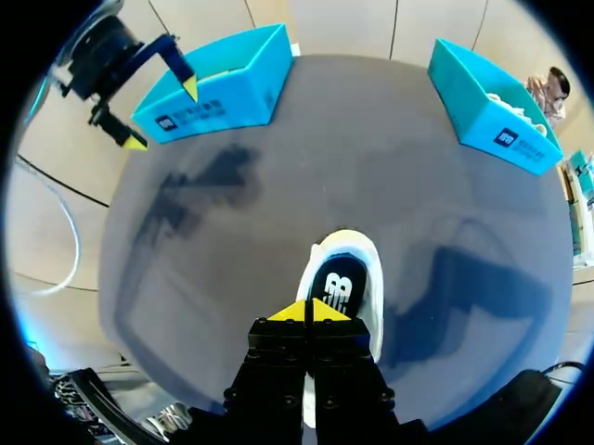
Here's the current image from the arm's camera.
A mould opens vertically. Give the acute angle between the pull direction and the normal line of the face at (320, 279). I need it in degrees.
38
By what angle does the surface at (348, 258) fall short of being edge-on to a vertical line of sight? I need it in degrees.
33
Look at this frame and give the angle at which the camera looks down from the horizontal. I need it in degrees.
71
